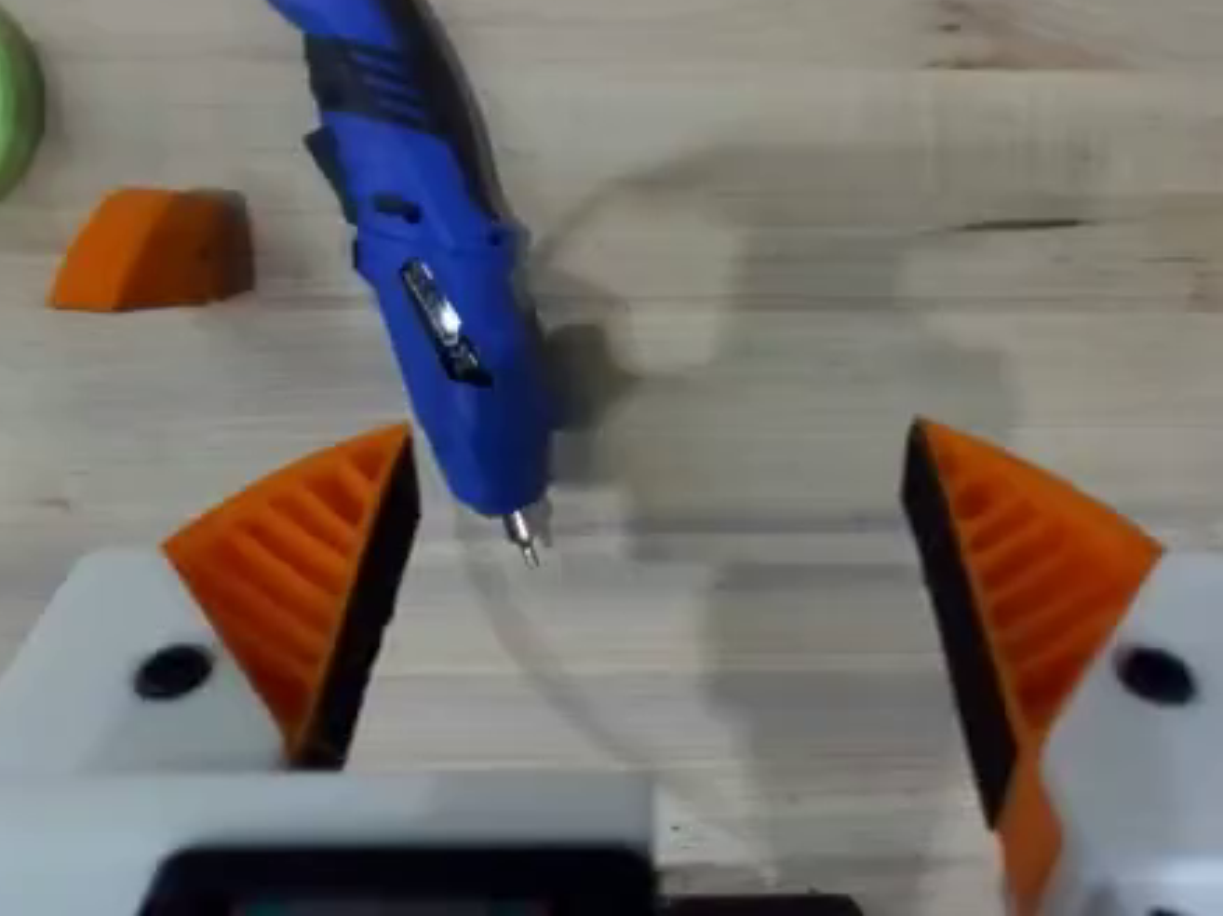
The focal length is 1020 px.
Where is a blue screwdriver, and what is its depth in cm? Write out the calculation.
Position in the image: (397, 149)
Opposite edges: (370, 281), (512, 223)
Apparent size = √((512 - 370)² + (281 - 223)²) = 153 px
Real size ≈ 5.3 cm
Distance = focal length × real size / apparent size = 1020 × 5.3 / 153 = 35.3 cm
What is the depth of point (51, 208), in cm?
38.1
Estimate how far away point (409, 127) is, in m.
0.346
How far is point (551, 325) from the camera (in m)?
0.392
